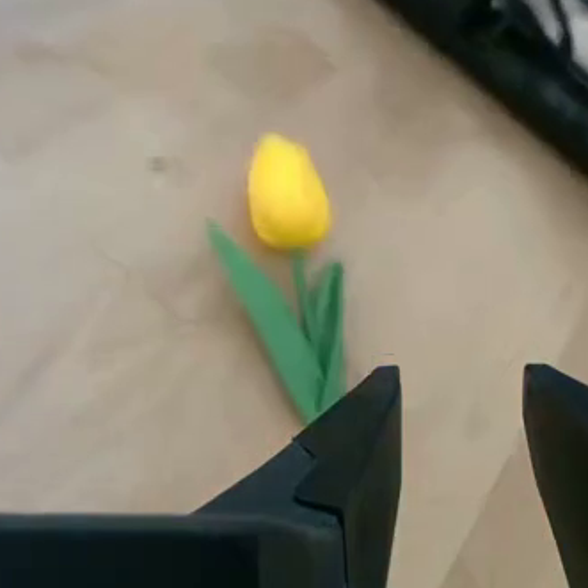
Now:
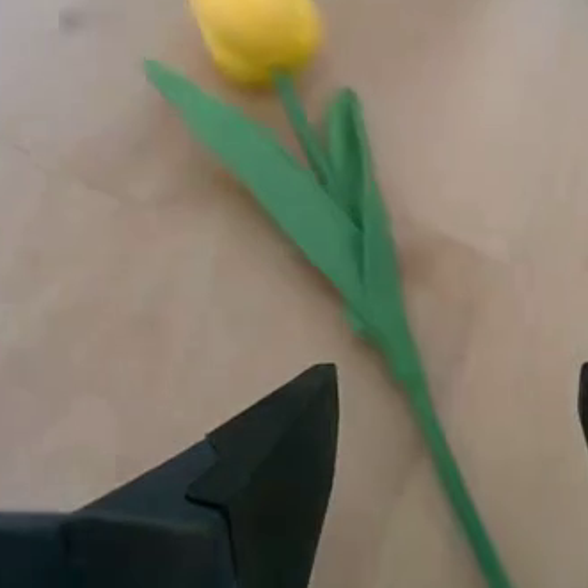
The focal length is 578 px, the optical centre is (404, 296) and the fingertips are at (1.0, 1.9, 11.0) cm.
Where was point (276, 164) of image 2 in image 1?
[279, 315]
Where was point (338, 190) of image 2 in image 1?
[316, 342]
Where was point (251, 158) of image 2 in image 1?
[263, 307]
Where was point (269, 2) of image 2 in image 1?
[303, 209]
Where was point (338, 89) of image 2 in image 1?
[332, 264]
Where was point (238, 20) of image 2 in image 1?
[280, 213]
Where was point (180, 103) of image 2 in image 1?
[223, 255]
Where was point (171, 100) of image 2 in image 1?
[218, 250]
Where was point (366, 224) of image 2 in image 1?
[330, 372]
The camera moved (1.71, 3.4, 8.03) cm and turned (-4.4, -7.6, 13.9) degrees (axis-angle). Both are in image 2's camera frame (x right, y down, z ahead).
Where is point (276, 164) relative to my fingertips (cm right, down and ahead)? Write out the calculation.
Match in image 1: (279, 315)
Lens distortion: small
Corrected for the turn = (279, 315) rotated by (4.4, 7.6, -13.9) degrees = (360, 291)
Disparity in y = 291 - 164 = 127 px
Pixels from centre = 291 - 296 = -5 px
Depth = (focal length * move down - pixels from centre * move ahead) / disparity = (578 * 3.4 - (-5) * 8.03) / 127 = (1965.2 - (-40.15)) / 127 = 2005.35 / 127 = 15.8 cm
Right of the camera = (x - centre x) * depth / focal length = (276 - 404) * 15.8 / 578 = -3.5 cm
Down from the camera = (y - centre y) * depth / focal length = (164 - 296) * 15.8 / 578 = -3.6 cm
Offset = (right, down, depth) - fingertips = (-3.5, -3.6, 15.8) - (1.0, 1.9, 11.0) = (-4.5, -5.5, 4.8) cm
Would the fingertips close on that exact spot? no
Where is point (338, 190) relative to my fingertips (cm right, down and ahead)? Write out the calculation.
Match in image 1: (316, 342)
Lens distortion: small
Corrected for the turn = (316, 342) rotated by (4.4, 7.6, -13.9) degrees = (401, 308)
Disparity in y = 308 - 190 = 118 px
Pixels from centre = 308 - 296 = 12 px
Depth = (focal length * move down - pixels from centre * move ahead) / disparity = (578 * 3.4 - 12 * 8.03) / 118 = (1965.2 - 96.36) / 118 = 1868.84 / 118 = 15.8 cm
Right of the camera = (x - centre x) * depth / focal length = (338 - 404) * 15.8 / 578 = -1.8 cm
Down from the camera = (y - centre y) * depth / focal length = (190 - 296) * 15.8 / 578 = -2.9 cm
Offset = (right, down, depth) - fingertips = (-1.8, -2.9, 15.8) - (1.0, 1.9, 11.0) = (-2.8, -4.8, 4.8) cm
Would the fingertips close on that exact spot? no
